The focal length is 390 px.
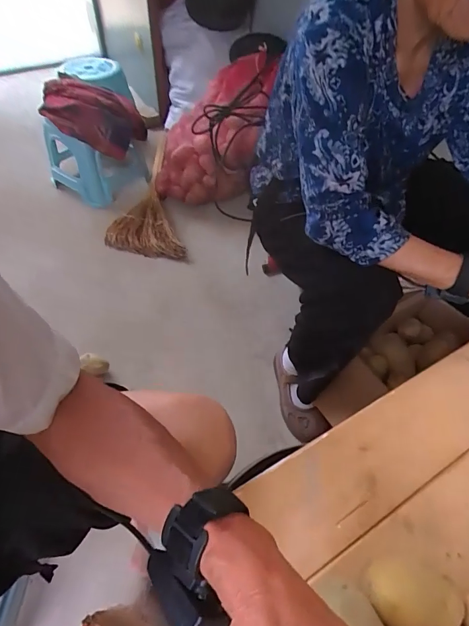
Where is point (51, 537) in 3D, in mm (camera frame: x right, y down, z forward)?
(-203, 248, 429)

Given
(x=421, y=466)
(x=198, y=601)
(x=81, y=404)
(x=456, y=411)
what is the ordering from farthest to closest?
(x=456, y=411) → (x=421, y=466) → (x=81, y=404) → (x=198, y=601)

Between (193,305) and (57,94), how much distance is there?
0.809 m

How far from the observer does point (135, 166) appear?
1.431m

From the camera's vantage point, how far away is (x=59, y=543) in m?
0.436

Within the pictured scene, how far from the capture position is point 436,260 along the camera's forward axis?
533 millimetres

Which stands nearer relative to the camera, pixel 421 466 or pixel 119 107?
pixel 421 466

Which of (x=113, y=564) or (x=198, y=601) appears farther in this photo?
(x=113, y=564)

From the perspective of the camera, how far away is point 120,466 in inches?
11.86

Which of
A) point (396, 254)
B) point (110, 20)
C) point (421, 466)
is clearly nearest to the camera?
point (421, 466)

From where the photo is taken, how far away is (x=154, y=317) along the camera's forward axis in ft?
3.643

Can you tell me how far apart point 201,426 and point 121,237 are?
993mm

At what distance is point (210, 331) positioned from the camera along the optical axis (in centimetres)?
109.4

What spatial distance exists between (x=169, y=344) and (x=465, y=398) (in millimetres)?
771

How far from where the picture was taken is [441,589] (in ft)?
1.039

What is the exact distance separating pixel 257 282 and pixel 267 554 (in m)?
0.997

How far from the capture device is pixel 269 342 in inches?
41.85

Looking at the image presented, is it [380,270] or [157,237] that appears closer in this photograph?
[380,270]

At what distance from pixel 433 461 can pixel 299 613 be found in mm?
290

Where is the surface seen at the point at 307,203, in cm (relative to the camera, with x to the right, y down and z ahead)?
(11.3, -16.9, 59.9)

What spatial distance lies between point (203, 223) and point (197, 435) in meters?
1.102

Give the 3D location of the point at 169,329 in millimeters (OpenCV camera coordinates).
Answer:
(-185, 47, 1101)

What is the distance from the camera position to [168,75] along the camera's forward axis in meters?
1.593
